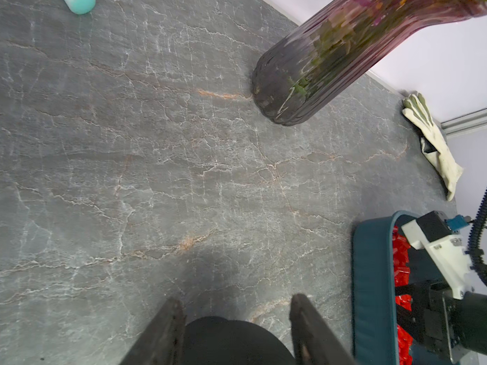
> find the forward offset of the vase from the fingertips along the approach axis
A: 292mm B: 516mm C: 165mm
C
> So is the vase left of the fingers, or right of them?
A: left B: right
B
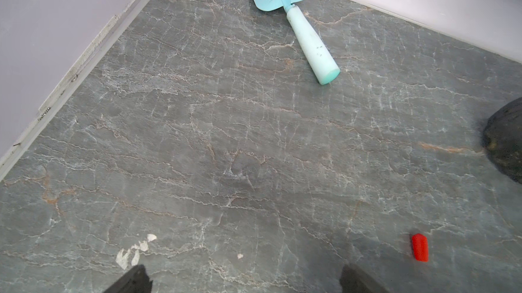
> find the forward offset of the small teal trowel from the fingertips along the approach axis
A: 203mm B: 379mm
A
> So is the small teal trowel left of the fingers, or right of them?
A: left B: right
B
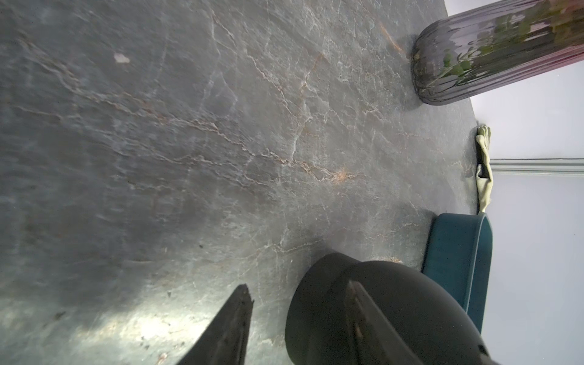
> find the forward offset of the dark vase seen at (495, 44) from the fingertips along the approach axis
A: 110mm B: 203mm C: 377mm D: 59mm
B
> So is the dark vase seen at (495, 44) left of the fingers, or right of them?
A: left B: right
B
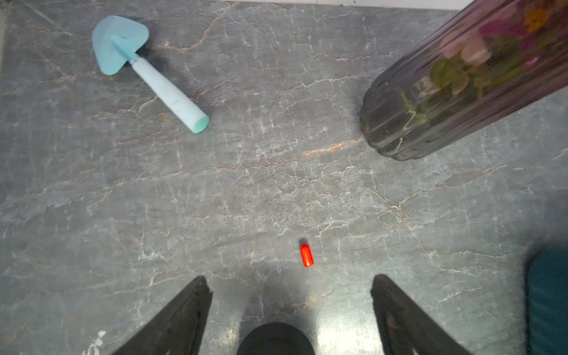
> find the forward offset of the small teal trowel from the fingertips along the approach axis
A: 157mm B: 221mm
B
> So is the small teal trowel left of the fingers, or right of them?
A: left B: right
A
